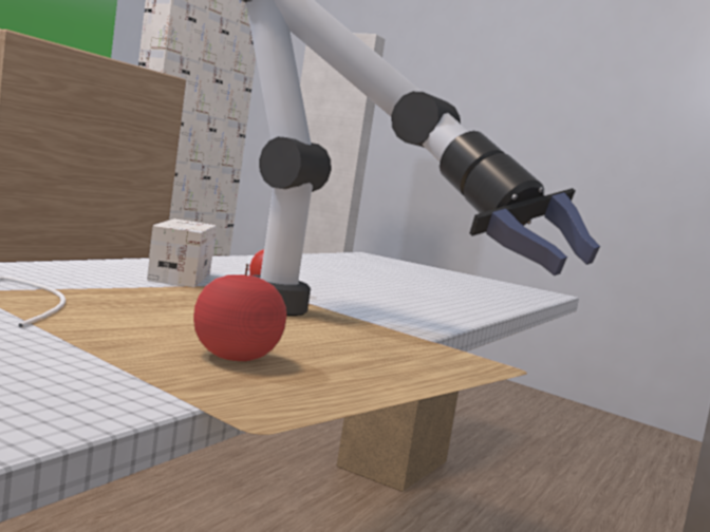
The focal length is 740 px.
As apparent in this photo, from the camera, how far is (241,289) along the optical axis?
594mm

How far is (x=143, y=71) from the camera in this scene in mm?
1967

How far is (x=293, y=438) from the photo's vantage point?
229.7 centimetres

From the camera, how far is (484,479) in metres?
2.209

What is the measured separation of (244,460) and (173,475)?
0.230 m

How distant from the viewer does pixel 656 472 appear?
2.519 meters

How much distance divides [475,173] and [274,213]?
23.6 cm

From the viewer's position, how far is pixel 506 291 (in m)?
1.382

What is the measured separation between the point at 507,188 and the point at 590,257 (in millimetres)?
101

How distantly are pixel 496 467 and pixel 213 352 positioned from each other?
1.899 meters

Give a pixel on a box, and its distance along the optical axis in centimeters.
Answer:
(181, 252), 92.2 centimeters

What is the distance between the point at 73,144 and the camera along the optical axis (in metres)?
1.816

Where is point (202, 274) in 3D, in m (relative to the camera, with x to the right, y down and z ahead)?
(-0.204, 0.012, 0.978)

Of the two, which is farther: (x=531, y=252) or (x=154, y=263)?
(x=154, y=263)

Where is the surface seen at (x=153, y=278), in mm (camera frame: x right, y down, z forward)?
(-254, 15, 924)

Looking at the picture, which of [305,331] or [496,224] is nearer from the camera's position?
[496,224]

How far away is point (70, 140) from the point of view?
5.926 ft
